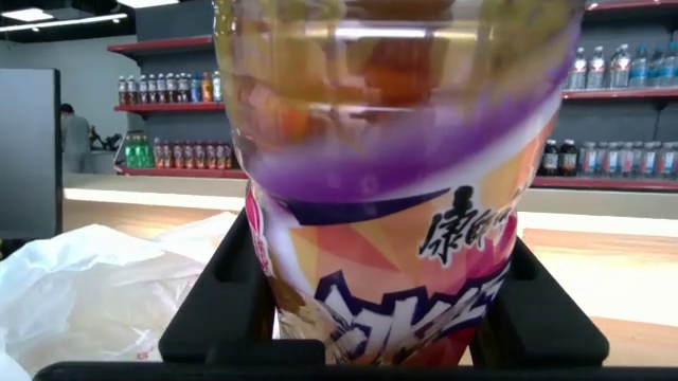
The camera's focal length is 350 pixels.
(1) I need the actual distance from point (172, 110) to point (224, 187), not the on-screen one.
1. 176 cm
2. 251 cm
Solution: 1
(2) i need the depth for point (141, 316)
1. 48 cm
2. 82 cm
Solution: 1
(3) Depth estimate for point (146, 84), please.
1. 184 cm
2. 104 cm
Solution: 1
